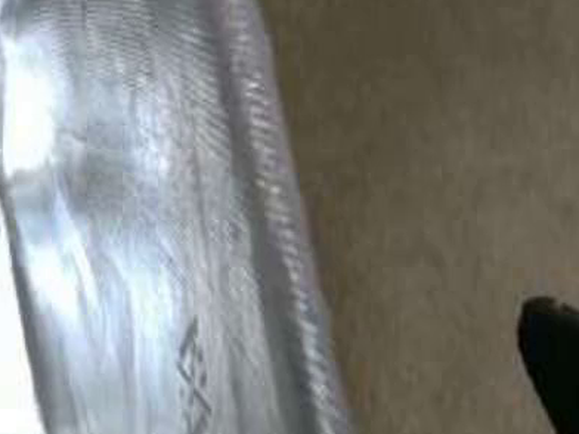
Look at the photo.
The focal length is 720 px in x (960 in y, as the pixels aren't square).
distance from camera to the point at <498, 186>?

51.5 cm

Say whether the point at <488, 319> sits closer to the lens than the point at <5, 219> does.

No

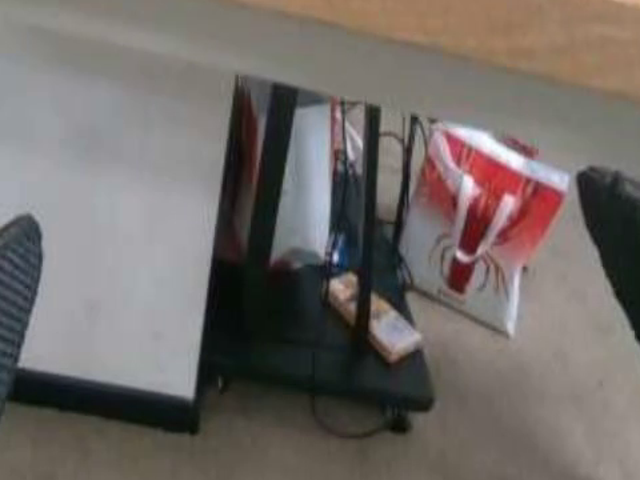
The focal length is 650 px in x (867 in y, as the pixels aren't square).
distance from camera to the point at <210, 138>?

86.2 cm

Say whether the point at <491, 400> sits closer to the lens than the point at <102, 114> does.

No

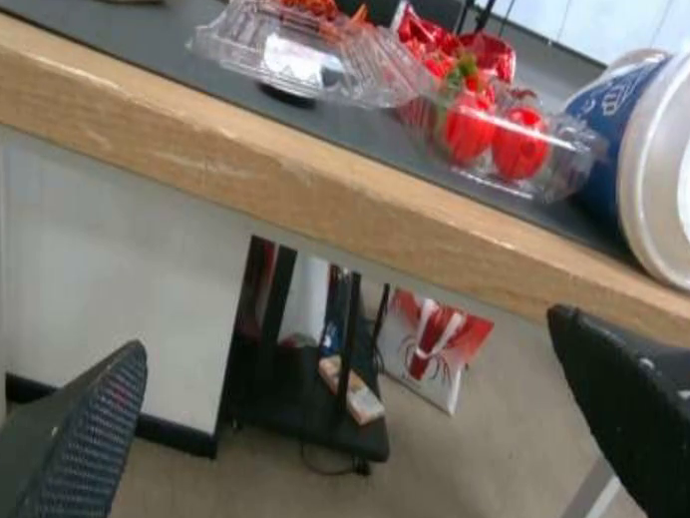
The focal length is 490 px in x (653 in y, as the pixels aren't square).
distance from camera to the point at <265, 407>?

109.0 cm

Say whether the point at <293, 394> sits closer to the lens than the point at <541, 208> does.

No

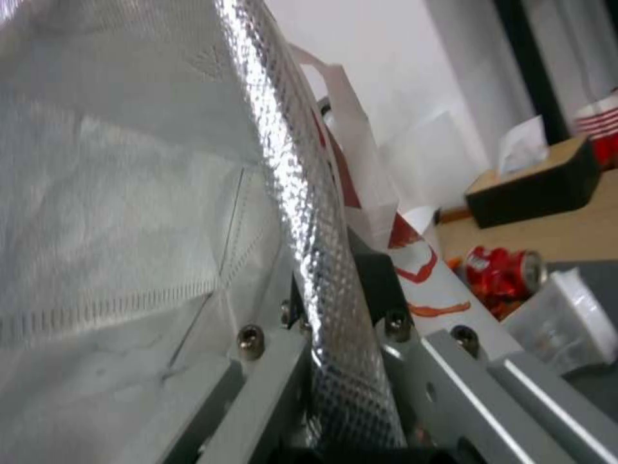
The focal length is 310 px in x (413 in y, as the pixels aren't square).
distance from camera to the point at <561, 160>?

59.7 cm

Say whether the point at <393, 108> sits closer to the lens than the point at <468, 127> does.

No

